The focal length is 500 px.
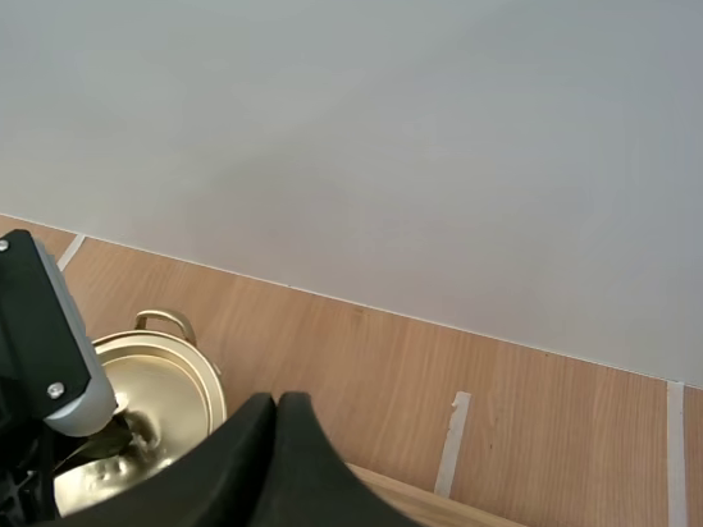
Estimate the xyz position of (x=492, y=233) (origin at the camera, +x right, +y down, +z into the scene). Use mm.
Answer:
(96, -20, 345)

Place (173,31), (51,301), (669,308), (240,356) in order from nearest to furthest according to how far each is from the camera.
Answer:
(51,301), (173,31), (669,308), (240,356)

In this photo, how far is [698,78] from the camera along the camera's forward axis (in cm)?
22.3

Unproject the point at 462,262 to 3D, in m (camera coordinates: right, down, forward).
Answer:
(0.085, 0.000, 0.382)

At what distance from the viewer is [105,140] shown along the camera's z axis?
398 mm

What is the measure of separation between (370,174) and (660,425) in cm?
30.8

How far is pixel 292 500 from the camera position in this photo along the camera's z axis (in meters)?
0.065

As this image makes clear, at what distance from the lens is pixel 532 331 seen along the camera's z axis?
1.404 feet

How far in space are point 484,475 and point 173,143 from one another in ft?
1.153

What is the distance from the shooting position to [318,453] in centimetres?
8.5

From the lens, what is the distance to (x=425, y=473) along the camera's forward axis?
1.274 feet

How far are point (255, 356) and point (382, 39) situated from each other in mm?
307

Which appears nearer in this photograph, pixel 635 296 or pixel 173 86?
pixel 173 86

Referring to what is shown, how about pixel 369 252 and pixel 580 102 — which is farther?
pixel 369 252

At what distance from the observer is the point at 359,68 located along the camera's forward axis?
0.892 feet

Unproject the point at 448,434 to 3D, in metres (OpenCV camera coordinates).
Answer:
(0.080, 0.141, 0.405)

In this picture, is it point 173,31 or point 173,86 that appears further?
point 173,86

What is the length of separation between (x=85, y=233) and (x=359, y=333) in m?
0.345

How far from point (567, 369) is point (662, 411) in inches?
3.01

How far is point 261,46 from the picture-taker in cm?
27.9

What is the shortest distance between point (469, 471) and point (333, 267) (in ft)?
0.666

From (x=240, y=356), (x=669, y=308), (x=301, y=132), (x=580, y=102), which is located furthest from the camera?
(x=240, y=356)

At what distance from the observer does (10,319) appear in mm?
203
